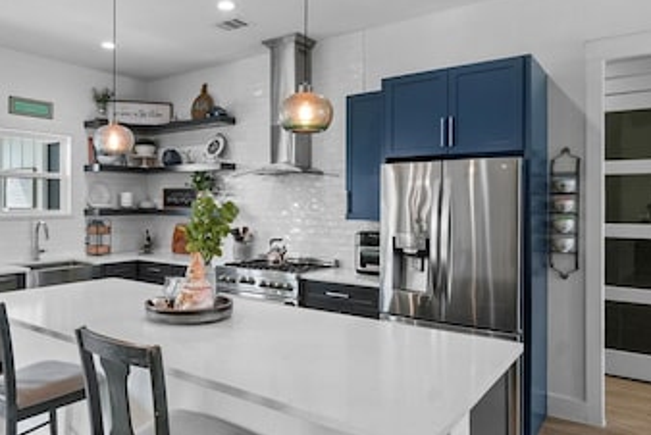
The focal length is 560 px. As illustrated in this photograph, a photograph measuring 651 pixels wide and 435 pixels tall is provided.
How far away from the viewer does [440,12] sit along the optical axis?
4361 mm

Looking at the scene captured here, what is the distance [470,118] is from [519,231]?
76 centimetres

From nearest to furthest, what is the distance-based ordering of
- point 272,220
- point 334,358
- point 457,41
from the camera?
point 334,358
point 457,41
point 272,220

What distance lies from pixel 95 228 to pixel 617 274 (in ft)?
15.9

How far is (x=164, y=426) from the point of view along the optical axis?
1.64 m

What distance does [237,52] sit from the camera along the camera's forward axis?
5.31 metres

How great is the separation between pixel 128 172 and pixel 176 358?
4515 millimetres

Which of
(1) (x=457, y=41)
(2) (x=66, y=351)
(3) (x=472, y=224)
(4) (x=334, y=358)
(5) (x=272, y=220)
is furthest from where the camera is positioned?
(5) (x=272, y=220)

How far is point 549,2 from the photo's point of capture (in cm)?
394

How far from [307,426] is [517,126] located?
2287 millimetres

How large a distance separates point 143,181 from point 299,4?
3.15 m

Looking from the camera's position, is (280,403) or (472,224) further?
(472,224)

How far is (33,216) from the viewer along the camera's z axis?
5.17 m

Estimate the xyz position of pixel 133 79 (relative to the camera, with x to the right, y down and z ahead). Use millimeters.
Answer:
(-2206, -1579, 6182)

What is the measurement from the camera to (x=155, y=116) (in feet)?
19.1

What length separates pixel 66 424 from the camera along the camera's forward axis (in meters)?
2.92

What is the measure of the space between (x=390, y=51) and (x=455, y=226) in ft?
5.92

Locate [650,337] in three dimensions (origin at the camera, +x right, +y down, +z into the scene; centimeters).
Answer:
(248, 92, 472)

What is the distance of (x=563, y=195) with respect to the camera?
3869 mm

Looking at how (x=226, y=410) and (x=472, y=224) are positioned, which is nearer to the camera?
(x=226, y=410)

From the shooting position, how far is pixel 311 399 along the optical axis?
1.58 m

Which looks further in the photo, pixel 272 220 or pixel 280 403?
pixel 272 220

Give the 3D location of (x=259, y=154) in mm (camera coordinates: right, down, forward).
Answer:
(-666, -613, 5412)
